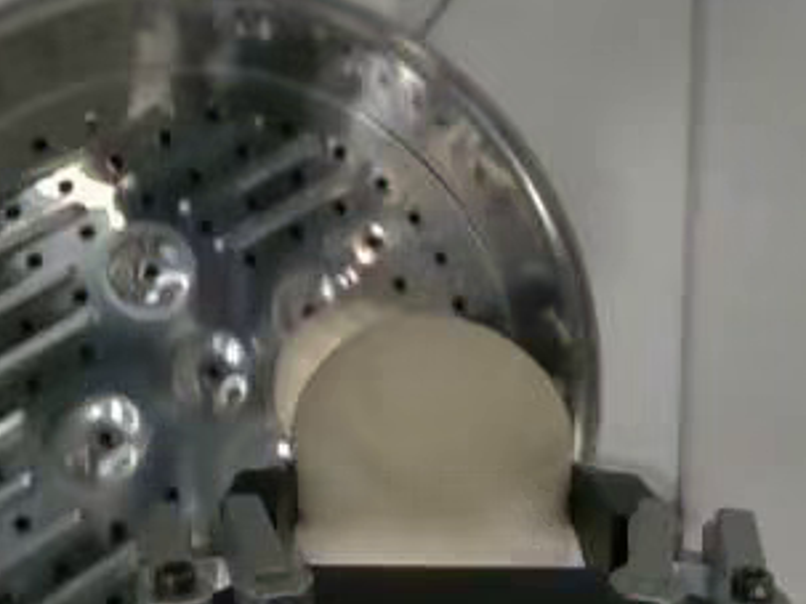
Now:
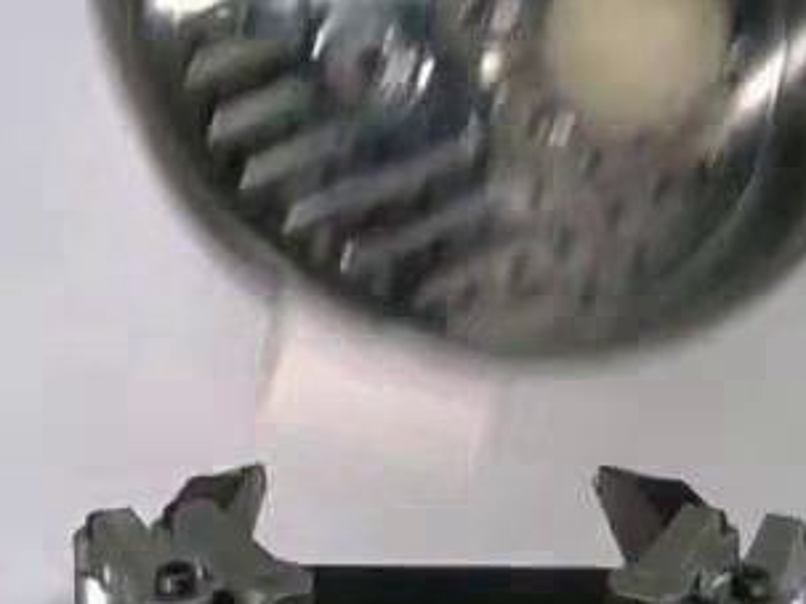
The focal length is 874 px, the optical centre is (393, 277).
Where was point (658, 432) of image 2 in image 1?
out of view
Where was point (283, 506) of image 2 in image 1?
out of view
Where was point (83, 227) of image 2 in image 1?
out of view
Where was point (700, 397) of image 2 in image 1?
out of view
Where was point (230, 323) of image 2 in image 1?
out of view
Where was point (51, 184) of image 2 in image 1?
out of view
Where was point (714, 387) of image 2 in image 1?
out of view
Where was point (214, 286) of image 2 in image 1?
out of view
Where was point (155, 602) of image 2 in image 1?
on the gripper
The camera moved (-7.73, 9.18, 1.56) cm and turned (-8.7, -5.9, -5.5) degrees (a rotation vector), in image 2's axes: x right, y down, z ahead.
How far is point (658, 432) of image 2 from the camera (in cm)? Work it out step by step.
Match in image 1: out of view, so can't triangulate
Depth by eye: about 51.7 cm
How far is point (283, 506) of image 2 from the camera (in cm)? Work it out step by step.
Match in image 1: out of view, so can't triangulate
Depth by eye: about 48.0 cm
